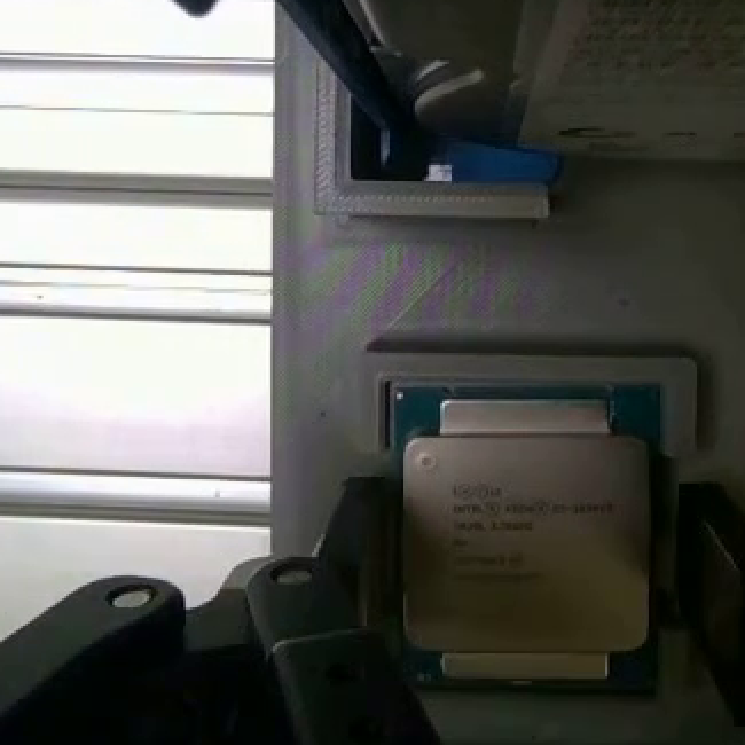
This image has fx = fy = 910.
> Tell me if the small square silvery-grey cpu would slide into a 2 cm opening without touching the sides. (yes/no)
no
